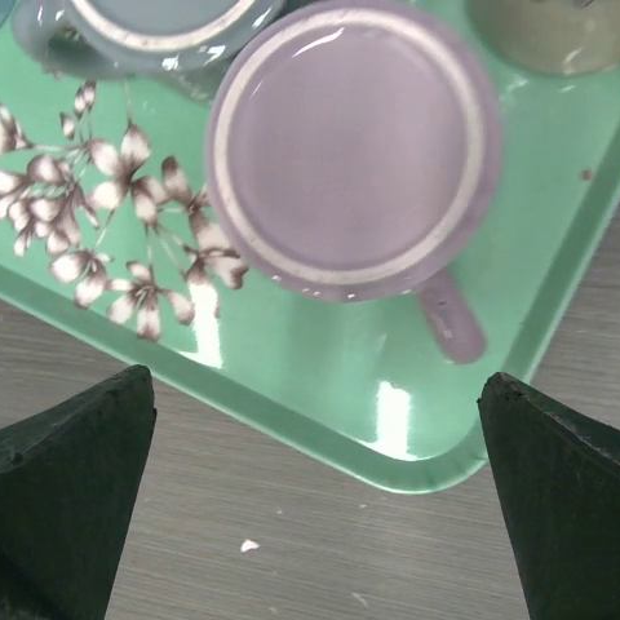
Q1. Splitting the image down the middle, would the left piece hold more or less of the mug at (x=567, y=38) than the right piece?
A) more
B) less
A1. B

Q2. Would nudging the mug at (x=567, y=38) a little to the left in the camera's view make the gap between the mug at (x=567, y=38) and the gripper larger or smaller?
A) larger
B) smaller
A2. B

